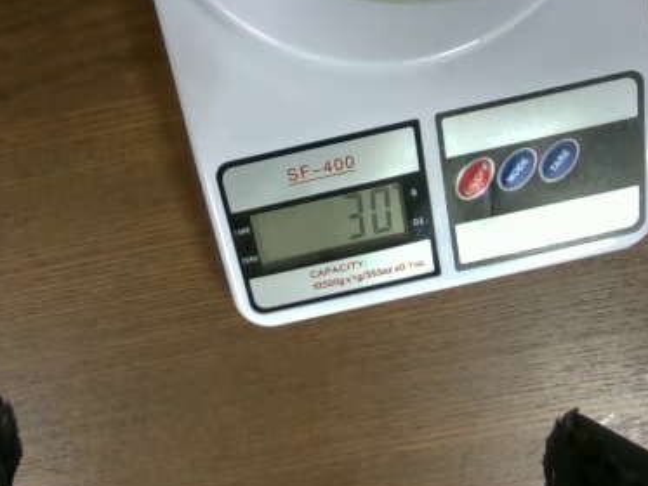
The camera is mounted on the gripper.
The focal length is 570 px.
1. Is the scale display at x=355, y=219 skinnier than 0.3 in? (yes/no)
No.
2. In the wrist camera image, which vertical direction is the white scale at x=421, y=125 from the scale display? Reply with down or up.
Up.
